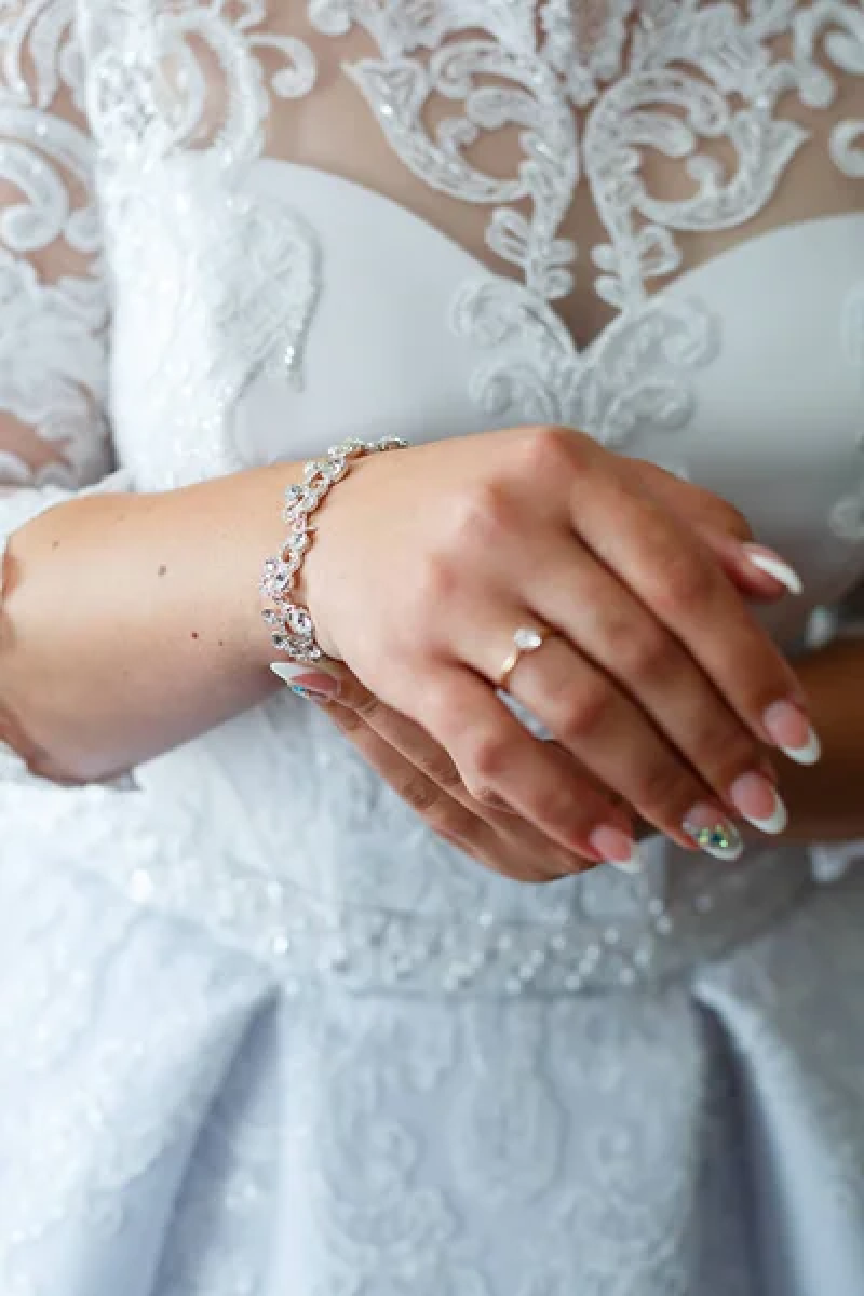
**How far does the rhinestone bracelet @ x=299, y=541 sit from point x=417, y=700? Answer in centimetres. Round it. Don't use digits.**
Seven centimetres

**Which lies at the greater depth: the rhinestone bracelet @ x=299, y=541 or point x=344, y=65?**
Point x=344, y=65

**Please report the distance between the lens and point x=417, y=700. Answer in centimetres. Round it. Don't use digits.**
Forty-seven centimetres

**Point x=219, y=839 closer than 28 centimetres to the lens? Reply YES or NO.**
NO

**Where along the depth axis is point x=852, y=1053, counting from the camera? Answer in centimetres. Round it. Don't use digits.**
Sixty-eight centimetres

